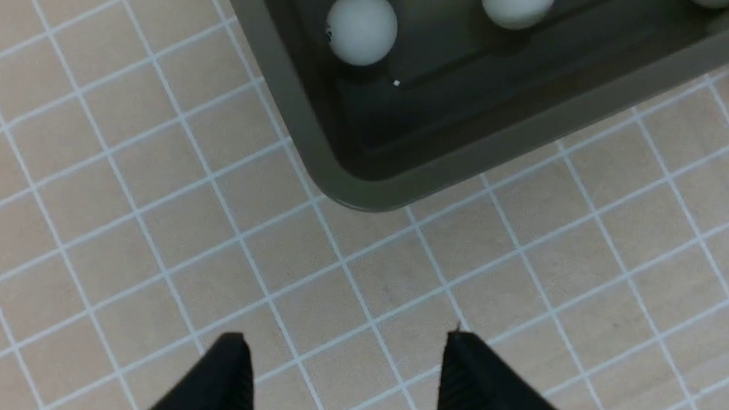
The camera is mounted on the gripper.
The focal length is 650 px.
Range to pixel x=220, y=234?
37.6cm
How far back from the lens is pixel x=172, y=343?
37.0cm
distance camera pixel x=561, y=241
38.3cm
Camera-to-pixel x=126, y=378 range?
36.7cm
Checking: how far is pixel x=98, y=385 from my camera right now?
36.6cm
